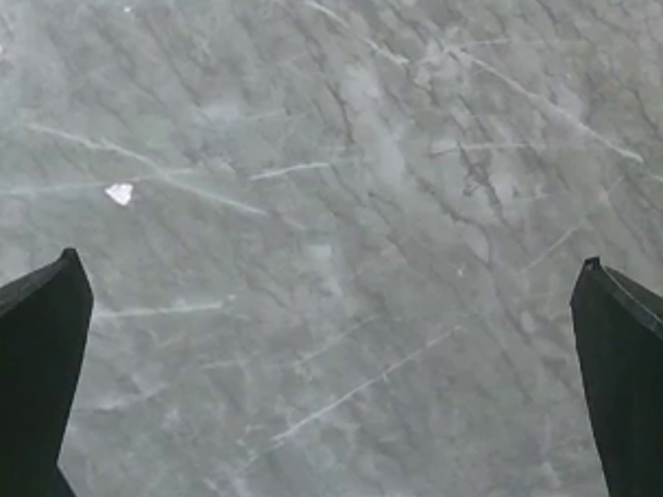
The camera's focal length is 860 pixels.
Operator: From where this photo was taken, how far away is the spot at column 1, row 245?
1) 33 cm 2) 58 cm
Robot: 1
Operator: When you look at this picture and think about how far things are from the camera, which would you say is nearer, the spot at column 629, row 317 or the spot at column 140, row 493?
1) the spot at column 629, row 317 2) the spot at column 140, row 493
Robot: 1
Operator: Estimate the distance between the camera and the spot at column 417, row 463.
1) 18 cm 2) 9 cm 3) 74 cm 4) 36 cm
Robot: 4
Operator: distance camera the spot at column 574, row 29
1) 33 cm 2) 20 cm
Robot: 1
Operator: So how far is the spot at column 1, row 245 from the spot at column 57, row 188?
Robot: 3 cm
